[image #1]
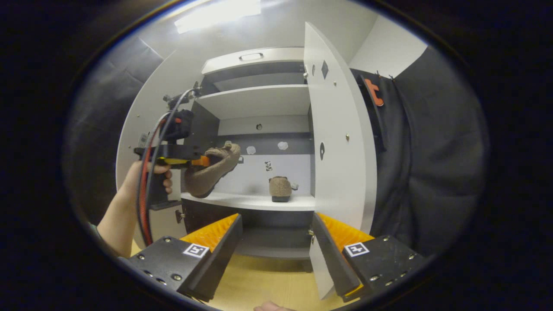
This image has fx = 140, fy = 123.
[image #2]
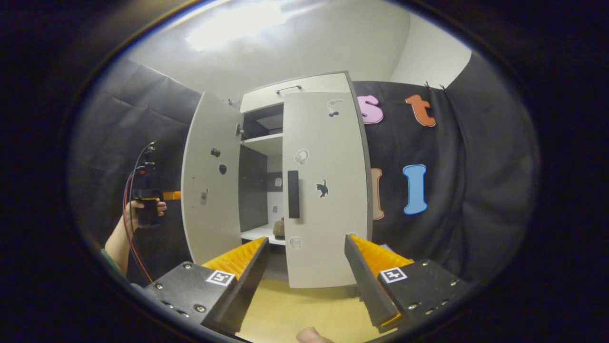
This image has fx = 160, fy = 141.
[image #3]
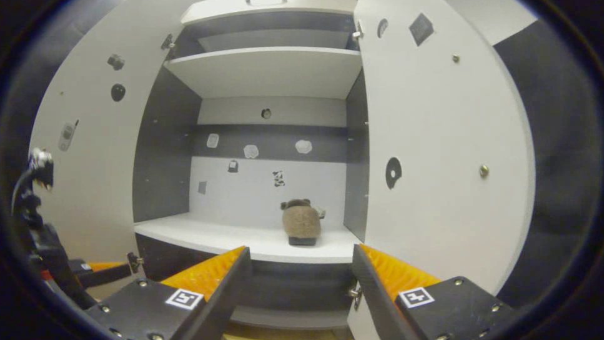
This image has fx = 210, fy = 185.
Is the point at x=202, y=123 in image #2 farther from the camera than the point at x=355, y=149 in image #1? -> yes
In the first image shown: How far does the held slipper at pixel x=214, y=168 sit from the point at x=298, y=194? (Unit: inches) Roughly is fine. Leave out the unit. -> 17
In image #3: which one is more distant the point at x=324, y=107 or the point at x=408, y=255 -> point at x=324, y=107
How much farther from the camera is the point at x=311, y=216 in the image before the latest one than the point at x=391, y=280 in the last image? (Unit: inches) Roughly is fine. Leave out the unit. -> 12
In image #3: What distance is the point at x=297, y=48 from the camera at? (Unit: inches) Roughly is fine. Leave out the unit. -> 14
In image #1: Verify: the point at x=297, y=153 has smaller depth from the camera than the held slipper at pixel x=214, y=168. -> no
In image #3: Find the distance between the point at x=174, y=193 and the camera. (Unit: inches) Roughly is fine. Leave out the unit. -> 19
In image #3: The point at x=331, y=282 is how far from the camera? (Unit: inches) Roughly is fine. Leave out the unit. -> 19
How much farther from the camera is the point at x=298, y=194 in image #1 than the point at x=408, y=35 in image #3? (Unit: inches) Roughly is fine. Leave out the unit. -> 18
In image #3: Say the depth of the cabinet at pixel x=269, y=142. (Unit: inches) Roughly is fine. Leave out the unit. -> 23
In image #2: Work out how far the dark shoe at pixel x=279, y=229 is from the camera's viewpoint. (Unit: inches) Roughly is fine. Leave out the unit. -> 21
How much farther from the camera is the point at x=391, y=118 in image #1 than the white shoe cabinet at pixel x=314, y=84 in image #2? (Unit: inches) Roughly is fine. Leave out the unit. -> 5
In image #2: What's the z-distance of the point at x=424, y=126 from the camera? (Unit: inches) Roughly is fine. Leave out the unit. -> 27
